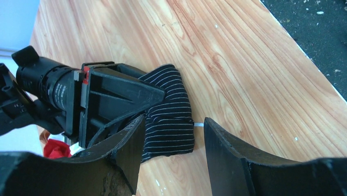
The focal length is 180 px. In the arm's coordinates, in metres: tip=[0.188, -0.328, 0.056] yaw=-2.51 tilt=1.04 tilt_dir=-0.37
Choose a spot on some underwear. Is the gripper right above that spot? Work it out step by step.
Underwear: at (174, 108)
Spot straight below the gripper: (204, 114)
Error right in the picture ~ -0.024 m
Error up in the picture ~ 0.006 m
Picture right, in the arm's axes = (cos(yaw), sin(yaw)) = (cos(-2.51), sin(-2.51)) = (-0.807, -0.590)
Picture up, in the arm's axes = (-sin(yaw), cos(yaw)) = (0.590, -0.807)
Move = error right * picture right + error up * picture up = -0.024 * (-0.807, -0.590) + 0.006 * (0.590, -0.807) = (0.023, 0.009) m
Target = tip + move = (0.188, -0.328) + (0.023, 0.009) = (0.211, -0.319) m
Length of the move = sqrt(0.023**2 + 0.009**2) = 0.025 m
Lined up (within 0.02 m)? 0.025 >= 0.02, so no
